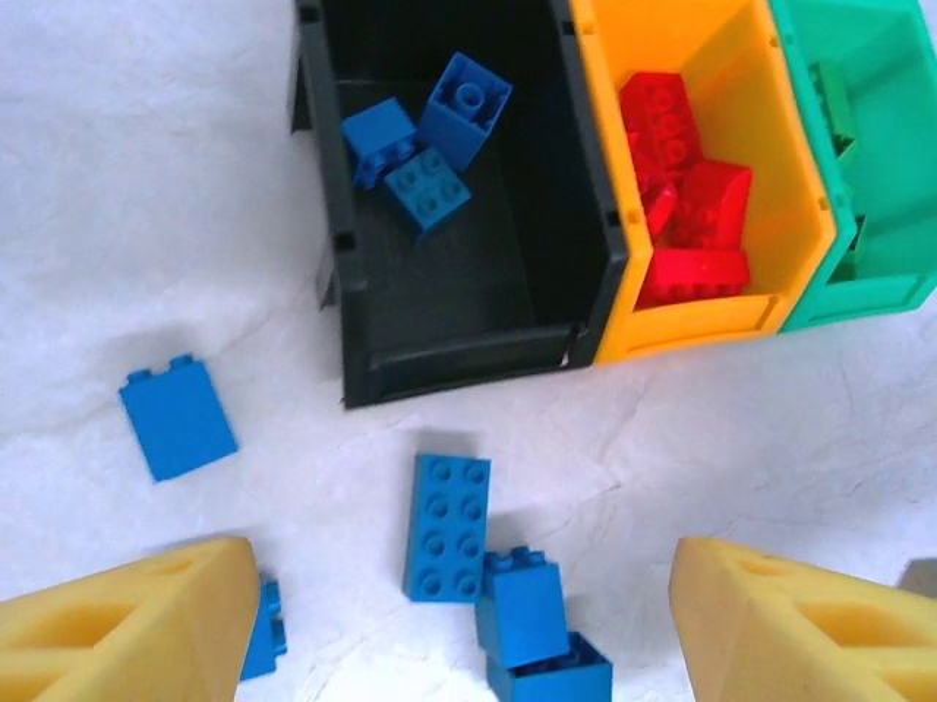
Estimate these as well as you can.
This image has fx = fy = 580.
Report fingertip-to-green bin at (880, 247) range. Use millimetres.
395mm.
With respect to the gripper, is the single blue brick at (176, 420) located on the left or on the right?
Left.
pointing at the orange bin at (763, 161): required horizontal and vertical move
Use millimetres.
Right: 160mm, then up: 31mm.
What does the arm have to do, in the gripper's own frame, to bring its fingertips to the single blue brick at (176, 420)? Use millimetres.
Left: 109mm, then down: 46mm, then forward: 117mm.
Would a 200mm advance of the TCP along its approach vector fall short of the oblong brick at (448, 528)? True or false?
False.
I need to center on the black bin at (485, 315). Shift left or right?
Right.
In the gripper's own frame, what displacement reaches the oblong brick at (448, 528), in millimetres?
Left: 6mm, then down: 110mm, then forward: 127mm.
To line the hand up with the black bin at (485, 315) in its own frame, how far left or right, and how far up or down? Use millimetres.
Right: 13mm, then down: 40mm.
